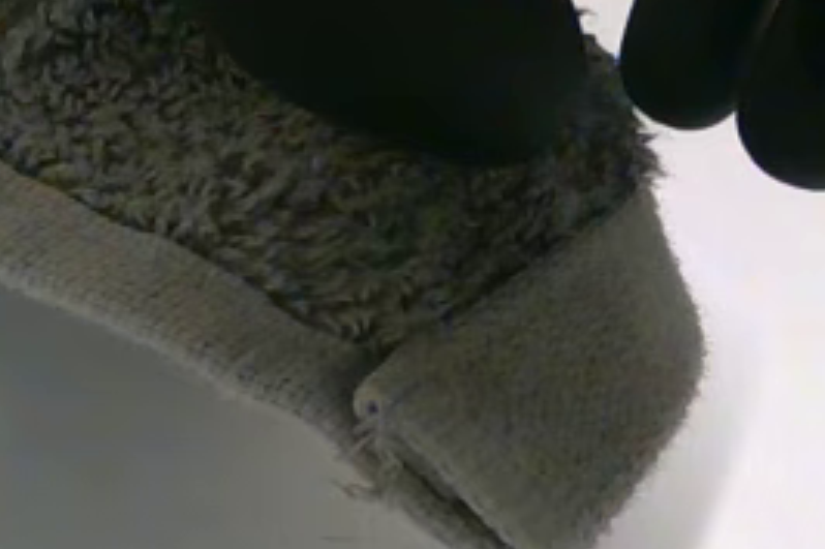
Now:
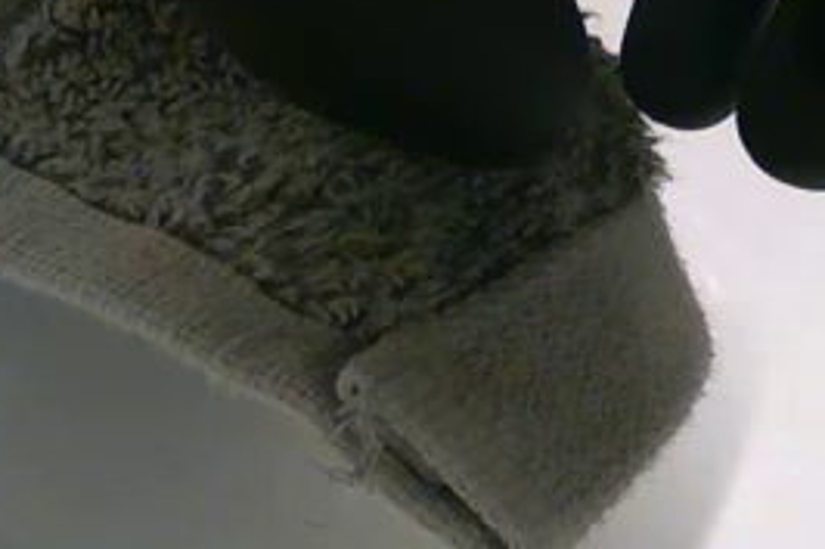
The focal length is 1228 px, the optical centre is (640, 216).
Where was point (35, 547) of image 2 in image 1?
out of view
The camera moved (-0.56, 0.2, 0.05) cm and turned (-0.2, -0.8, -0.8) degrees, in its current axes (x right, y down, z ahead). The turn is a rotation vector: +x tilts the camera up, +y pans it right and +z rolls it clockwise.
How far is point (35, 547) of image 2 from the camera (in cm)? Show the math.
Same point in image 1: out of view, so can't triangulate
Depth by eye ≈ 15.4 cm
